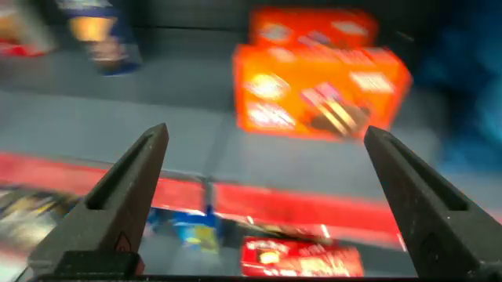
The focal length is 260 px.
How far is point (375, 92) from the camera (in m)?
0.287
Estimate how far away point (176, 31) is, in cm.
52.1
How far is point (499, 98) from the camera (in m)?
0.265
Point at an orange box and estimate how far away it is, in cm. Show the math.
Pixel: (316, 93)
Endpoints: (320, 137), (322, 49)
Size in pixels = √((322 - 320)² + (137 - 49)²) = 88 px
Actual size ≈ 11.0 cm
Depth = focal length × actual size / size in pixels = 260 × 11.0 / 88 = 32.5 cm
